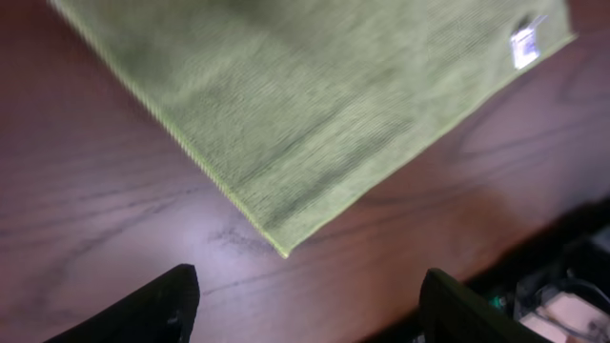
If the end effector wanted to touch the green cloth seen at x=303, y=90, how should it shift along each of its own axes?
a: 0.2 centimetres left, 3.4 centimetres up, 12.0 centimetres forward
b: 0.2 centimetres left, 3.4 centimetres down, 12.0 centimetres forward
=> a: 0.2 centimetres left, 3.4 centimetres up, 12.0 centimetres forward
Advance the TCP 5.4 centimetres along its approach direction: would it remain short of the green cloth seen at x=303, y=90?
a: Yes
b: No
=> a: Yes
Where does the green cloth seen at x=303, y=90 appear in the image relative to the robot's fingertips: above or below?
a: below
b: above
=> b: above
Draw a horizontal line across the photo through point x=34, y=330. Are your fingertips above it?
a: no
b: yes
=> b: yes
